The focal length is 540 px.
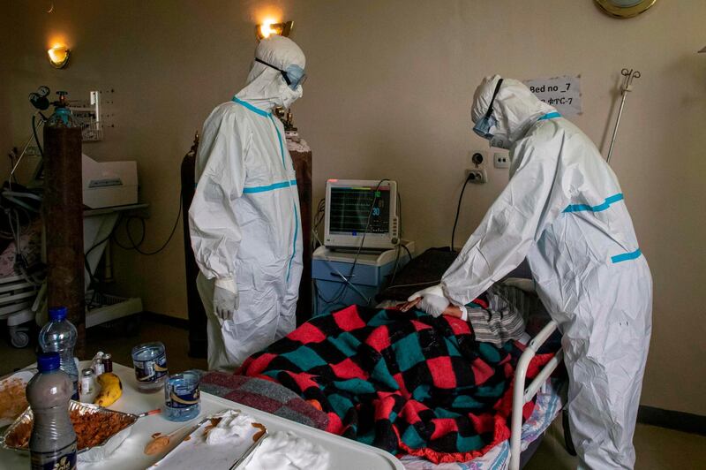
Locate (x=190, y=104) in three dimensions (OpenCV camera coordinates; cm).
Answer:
(-104, -83, 346)

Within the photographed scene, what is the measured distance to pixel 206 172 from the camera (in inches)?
76.4

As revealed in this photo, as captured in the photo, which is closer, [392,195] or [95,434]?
[95,434]

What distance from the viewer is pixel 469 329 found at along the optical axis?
1764mm

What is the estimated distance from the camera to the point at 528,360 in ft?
4.72

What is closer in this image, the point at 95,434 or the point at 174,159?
the point at 95,434

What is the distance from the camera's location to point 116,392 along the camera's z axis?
120 centimetres

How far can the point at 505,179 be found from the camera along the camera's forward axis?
262cm

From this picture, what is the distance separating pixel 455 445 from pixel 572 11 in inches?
77.0

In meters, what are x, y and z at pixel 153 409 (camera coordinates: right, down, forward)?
(-0.42, 0.37, 1.15)

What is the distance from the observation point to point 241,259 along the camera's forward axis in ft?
6.79

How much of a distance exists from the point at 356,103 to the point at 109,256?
223 centimetres

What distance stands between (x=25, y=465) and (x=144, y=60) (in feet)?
10.4

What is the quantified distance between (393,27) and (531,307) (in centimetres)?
160

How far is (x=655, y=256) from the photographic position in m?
2.38

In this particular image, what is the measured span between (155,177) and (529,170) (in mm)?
2777

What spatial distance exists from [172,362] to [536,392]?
7.22 feet

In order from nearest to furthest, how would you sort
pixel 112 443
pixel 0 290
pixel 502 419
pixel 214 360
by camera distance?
pixel 112 443 → pixel 502 419 → pixel 214 360 → pixel 0 290

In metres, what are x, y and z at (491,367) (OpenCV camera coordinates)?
(0.42, 0.40, 1.65)

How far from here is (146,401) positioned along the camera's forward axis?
1.19 m

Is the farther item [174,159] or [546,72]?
[174,159]

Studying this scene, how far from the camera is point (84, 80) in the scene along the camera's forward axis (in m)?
3.93

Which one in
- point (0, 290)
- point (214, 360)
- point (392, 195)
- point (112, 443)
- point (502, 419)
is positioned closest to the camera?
point (112, 443)
